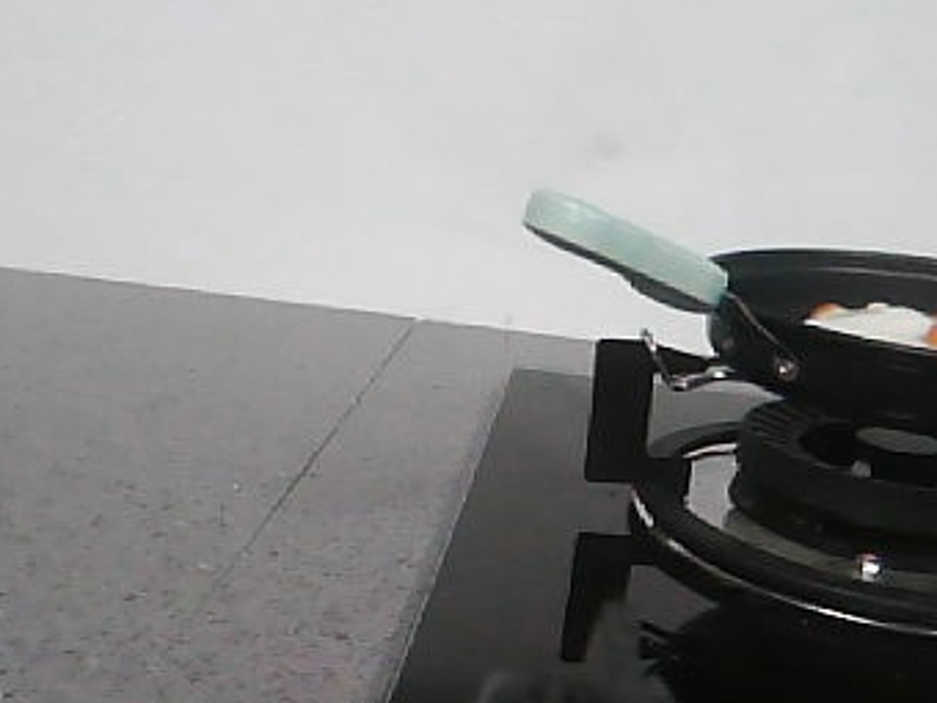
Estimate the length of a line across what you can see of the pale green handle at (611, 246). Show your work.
Physical size ~ 6.1 cm
Edge pixels: (527, 208), (720, 296)
Size in pixels = sqrt((720 - 527)**2 + (296 - 208)**2) = 212 px
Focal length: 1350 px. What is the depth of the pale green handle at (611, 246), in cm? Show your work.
Distance = focal length * physical size / size in pixels = 1350 * 6.1 / 212 = 38.8 cm
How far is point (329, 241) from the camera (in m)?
0.727
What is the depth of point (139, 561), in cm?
40.1
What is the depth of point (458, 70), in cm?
69.4
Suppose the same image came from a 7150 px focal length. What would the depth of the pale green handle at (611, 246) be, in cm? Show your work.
Distance = focal length * physical size / size in pixels = 7150 * 6.1 / 212 = 205.7 cm
